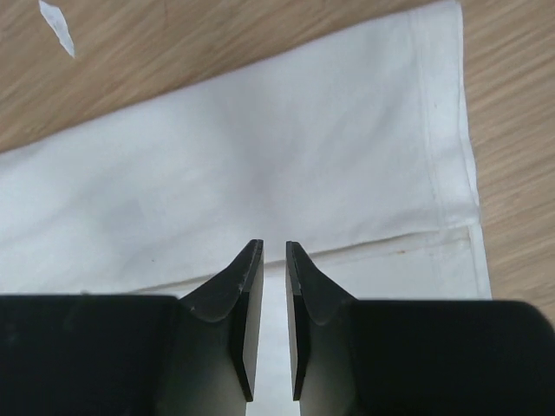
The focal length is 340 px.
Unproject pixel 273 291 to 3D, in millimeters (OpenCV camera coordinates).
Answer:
(-3, 52, 212)

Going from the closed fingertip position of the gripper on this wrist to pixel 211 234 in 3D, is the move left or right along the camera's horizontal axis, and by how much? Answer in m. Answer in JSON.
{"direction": "left", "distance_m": 0.038}

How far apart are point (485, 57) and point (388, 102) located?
0.155ft

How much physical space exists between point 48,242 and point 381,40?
23.2cm

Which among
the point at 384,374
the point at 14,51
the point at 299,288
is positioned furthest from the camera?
the point at 14,51

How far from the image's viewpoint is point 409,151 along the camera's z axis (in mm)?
176

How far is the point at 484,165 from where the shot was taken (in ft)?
0.57

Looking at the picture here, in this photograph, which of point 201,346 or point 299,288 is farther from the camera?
point 299,288

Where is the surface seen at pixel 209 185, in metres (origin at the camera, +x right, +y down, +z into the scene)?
(-0.040, -0.013, 0.195)

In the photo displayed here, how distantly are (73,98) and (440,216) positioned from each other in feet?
0.70

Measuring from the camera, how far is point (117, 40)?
0.575 feet

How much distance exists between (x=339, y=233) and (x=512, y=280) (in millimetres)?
102

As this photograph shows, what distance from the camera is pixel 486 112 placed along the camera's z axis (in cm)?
16.6

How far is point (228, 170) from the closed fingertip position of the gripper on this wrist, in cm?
6.2

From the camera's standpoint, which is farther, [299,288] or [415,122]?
[415,122]

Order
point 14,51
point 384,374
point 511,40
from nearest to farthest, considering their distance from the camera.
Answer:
point 384,374 < point 511,40 < point 14,51

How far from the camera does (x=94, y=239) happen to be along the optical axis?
215mm

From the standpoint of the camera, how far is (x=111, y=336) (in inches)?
1.28

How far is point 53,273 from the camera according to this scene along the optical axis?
0.23 meters

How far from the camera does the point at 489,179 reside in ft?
0.58

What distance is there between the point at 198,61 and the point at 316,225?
0.11m

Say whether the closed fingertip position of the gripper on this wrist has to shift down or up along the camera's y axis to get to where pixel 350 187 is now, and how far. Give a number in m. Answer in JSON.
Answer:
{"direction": "up", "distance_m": 0.029}

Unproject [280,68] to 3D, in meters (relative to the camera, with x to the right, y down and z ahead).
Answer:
(0.001, -0.070, 0.170)

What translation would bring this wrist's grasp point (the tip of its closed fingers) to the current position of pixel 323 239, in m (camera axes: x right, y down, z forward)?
(0.029, 0.001, 0.047)

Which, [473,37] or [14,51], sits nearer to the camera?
[473,37]

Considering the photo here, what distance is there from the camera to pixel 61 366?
0.101ft

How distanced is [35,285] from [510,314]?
280 millimetres
